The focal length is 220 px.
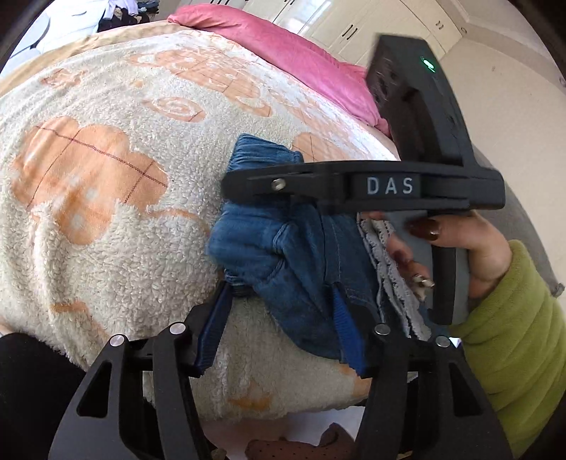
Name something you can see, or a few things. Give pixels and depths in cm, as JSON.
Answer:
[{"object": "pink duvet", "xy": [283, 46], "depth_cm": 58.9}]

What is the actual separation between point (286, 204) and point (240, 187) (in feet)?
0.075

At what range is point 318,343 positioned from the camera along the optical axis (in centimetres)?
11.9

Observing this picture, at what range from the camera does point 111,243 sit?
8.8cm

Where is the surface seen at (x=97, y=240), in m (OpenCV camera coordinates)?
(-0.097, 0.004, 0.084)

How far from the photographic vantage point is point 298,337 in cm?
11.6

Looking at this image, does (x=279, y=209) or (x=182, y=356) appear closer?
(x=182, y=356)

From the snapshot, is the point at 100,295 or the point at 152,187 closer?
the point at 100,295

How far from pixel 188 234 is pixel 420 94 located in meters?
0.149

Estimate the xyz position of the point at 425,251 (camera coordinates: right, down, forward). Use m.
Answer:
(0.095, 0.012, 0.121)

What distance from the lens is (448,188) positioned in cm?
6.7

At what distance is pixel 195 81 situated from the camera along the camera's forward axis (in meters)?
0.230

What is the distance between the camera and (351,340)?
0.074 meters

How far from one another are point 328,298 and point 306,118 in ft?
1.221

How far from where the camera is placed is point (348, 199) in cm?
7.7

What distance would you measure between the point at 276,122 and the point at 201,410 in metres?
0.325

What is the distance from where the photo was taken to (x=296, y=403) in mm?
116

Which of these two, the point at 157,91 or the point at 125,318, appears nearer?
the point at 125,318
